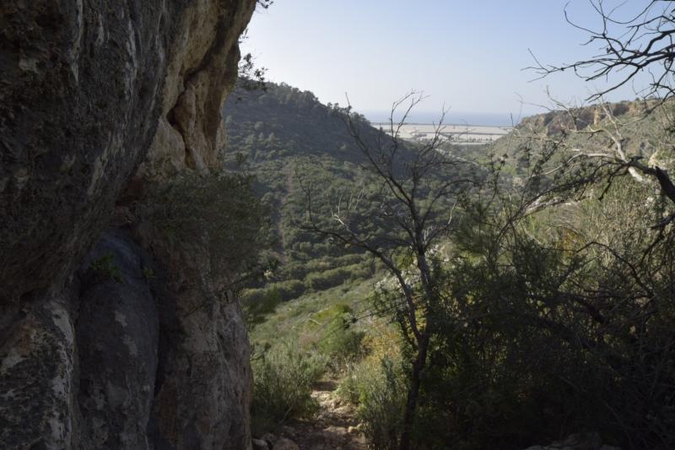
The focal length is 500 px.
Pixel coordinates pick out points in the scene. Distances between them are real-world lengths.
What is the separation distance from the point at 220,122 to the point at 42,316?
4.68 m

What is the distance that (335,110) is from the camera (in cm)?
579

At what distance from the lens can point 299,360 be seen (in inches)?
348

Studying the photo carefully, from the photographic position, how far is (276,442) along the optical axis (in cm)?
580

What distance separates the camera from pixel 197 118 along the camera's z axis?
590 cm

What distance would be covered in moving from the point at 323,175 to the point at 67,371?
25476 millimetres

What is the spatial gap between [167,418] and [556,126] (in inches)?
362

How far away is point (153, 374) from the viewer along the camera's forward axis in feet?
11.2

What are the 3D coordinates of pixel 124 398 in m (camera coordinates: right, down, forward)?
(-1.27, 1.03, 2.95)

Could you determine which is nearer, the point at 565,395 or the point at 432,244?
the point at 565,395

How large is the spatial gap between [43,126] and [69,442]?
1417 millimetres

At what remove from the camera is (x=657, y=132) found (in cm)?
1012

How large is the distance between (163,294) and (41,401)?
5.84 feet

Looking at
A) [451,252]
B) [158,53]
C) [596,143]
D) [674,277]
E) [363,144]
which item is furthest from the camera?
[596,143]

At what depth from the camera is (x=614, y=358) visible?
4.31m

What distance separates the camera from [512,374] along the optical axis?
486 cm

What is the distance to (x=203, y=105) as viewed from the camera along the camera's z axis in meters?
6.08

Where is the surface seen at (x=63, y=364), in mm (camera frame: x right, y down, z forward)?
(-1314, 668, 2379)

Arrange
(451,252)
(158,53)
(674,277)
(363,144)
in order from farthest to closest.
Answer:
(451,252), (363,144), (674,277), (158,53)

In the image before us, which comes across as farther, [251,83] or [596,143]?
[596,143]

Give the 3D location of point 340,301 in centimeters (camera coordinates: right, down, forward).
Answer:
(11, 273, 1762)

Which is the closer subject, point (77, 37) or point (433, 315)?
point (77, 37)

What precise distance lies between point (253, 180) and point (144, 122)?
7.57 feet
